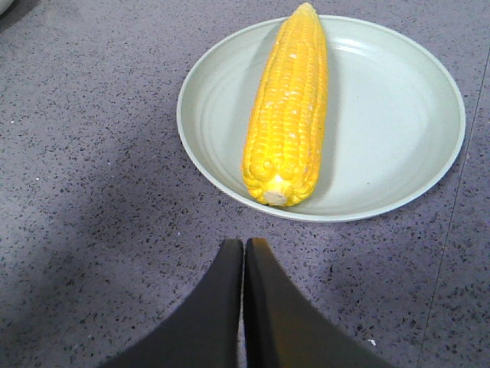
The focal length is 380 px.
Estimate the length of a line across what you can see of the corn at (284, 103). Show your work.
Physical size ≈ 4.6 cm
Edge pixels: (255, 100), (326, 108)
Apparent size = √((326 - 255)² + (108 - 100)²) = 71 px
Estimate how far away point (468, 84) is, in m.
0.301
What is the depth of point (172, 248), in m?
0.234
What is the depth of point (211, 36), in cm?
35.5
